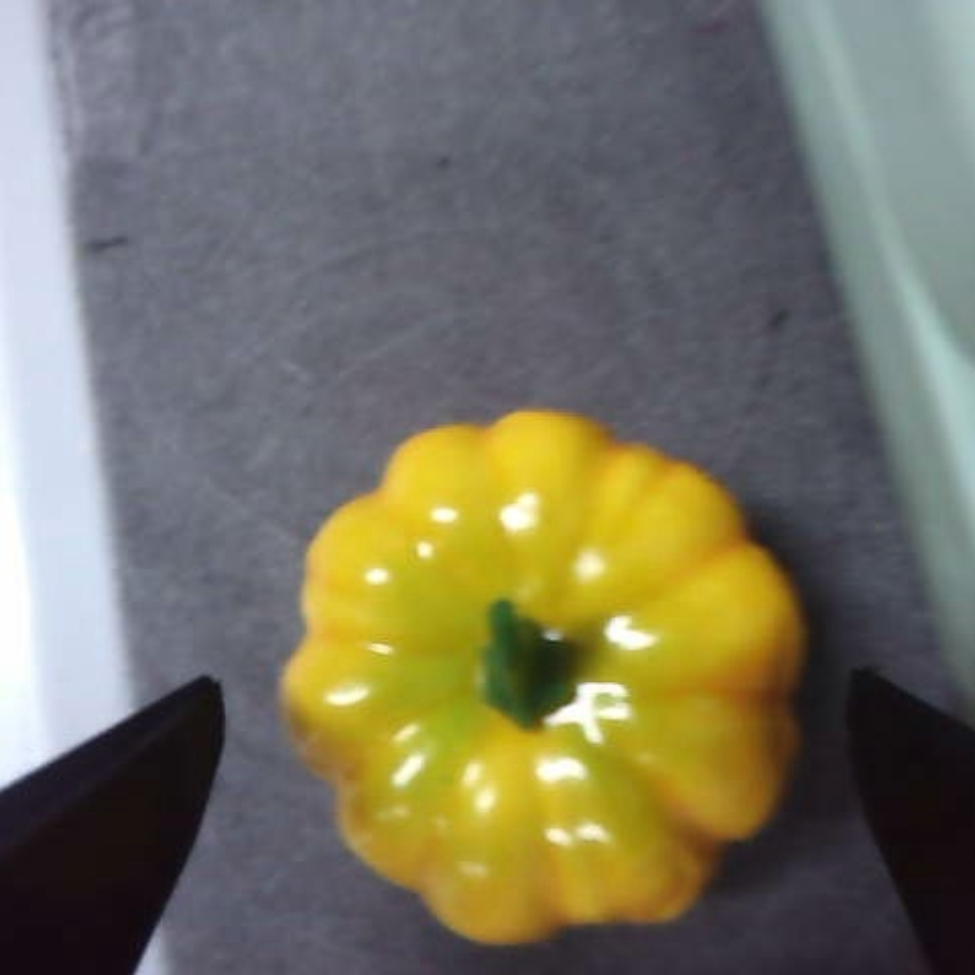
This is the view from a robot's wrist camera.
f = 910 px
The gap from the gripper tips to the glossy yellow-orange pumpkin is around 0.2 inches.
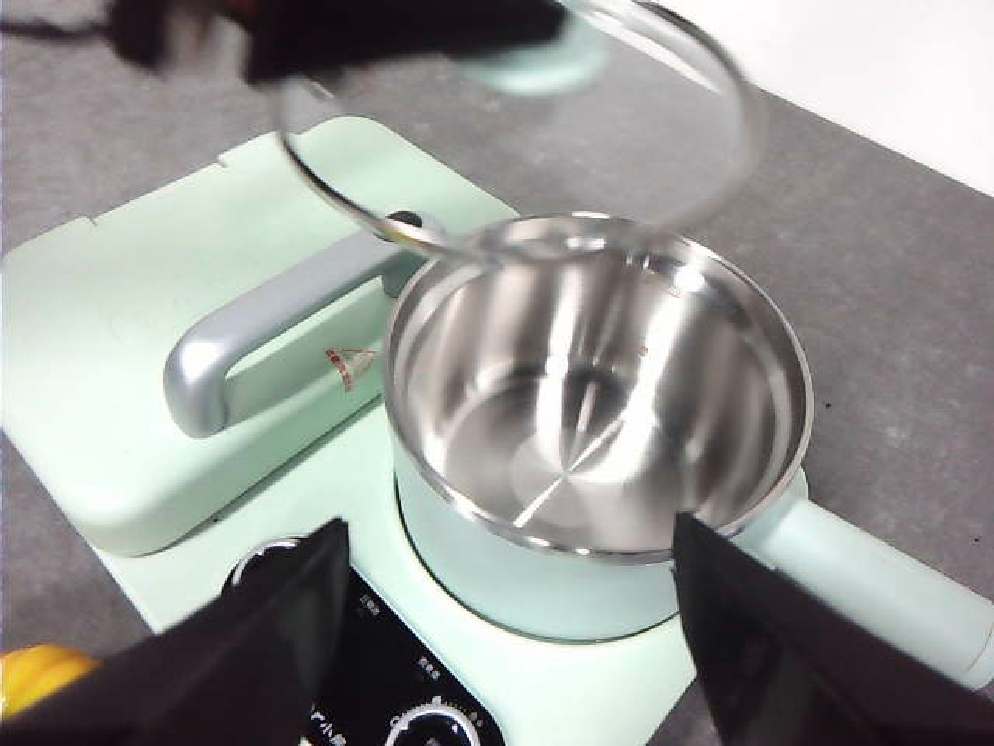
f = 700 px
The gap from the gripper tips to the pot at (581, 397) is around 8.2 inches.
